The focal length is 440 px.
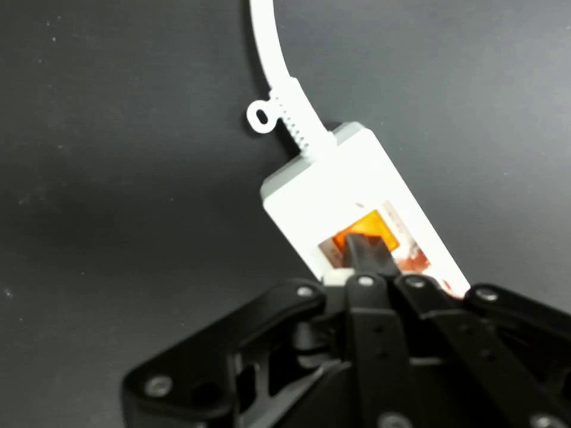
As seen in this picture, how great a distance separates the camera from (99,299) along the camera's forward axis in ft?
0.692

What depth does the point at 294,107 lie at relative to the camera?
0.184 m

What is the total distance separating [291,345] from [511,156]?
148 mm

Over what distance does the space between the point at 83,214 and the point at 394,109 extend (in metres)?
0.148

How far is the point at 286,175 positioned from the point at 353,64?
0.187ft

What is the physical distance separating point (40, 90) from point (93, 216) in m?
0.058

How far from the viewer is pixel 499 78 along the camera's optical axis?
195mm

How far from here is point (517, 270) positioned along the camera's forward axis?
22.1 centimetres

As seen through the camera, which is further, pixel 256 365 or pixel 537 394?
pixel 256 365

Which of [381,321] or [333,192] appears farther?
[333,192]

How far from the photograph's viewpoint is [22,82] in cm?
18.3

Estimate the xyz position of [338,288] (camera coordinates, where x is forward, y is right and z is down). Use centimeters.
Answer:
(13.3, 1.6, 2.3)

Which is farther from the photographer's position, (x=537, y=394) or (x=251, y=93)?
(x=251, y=93)

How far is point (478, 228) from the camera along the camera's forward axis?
214 millimetres

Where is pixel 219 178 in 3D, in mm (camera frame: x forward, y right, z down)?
(199, -30, -16)

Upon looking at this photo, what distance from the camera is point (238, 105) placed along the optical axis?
191 mm

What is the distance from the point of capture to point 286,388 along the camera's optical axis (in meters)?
0.116

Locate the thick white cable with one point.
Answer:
[270,42]
